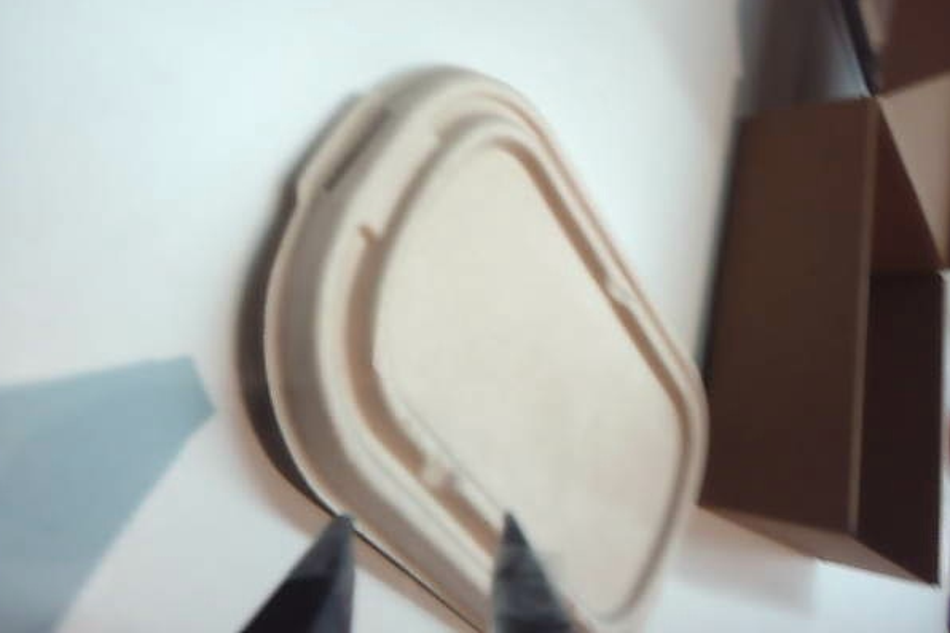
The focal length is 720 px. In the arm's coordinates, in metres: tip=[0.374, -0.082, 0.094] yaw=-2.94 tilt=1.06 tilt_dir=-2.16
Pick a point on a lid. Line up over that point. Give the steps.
Lid: at (472, 362)
Spot straight below the gripper: (174, 485)
Gap right in the picture ≈ 0.066 m
Gap up in the picture ≈ 0.024 m
Picture right, in the arm's axes = (cos(yaw), sin(yaw)) = (cos(-2.94), sin(-2.94)) = (-0.980, -0.200)
Picture up, in the arm's axes = (-sin(yaw), cos(yaw)) = (0.200, -0.980)
Move = gap right · picture right + gap up · picture up = 0.066 · (-0.980, -0.200) + 0.024 · (0.200, -0.980) = (-0.060, -0.037) m
Goal = tip + move = (0.374, -0.082) + (-0.060, -0.037) = (0.314, -0.119) m
Distance to move = √((-0.060)² + (-0.037)²) = 0.070 m
Lined up already (within 0.02 m)? 0.070 ≥ 0.02, so no
